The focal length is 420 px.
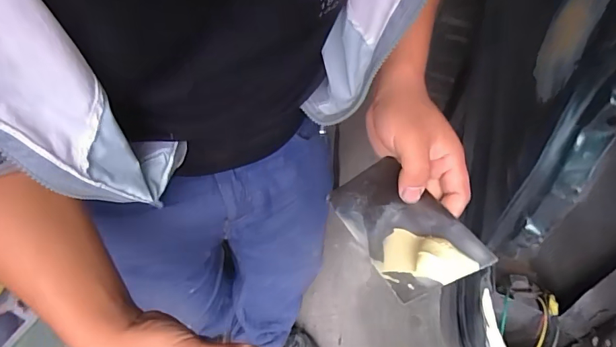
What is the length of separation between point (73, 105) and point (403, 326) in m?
1.102

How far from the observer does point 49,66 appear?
0.233 meters

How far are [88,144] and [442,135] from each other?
25.9cm

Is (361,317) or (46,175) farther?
(361,317)

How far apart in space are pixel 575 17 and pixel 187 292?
1.926 ft

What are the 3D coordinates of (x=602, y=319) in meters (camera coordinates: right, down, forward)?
(0.290, 0.144, 0.416)

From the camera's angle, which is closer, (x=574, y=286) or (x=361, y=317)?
(x=574, y=286)

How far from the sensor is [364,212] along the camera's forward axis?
367 mm

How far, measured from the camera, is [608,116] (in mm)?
335

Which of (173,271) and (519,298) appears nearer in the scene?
(519,298)

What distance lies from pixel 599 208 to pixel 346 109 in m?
0.292

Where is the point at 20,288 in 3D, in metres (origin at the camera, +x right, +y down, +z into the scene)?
(-0.213, 0.085, 0.313)

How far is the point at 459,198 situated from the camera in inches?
13.30

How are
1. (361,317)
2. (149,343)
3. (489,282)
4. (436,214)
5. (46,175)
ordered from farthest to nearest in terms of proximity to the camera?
(361,317) > (489,282) > (436,214) > (149,343) > (46,175)

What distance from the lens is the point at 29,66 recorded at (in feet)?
0.749

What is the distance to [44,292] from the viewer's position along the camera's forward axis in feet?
1.018

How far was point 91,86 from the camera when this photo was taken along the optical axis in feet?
0.831

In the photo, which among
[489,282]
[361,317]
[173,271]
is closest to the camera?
[489,282]

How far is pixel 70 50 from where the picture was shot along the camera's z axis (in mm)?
235

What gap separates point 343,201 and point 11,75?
0.261 metres

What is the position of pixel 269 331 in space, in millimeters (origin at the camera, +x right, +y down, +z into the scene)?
(-93, 377, 1012)

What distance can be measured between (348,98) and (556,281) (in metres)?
0.353

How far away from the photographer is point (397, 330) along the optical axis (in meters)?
1.163
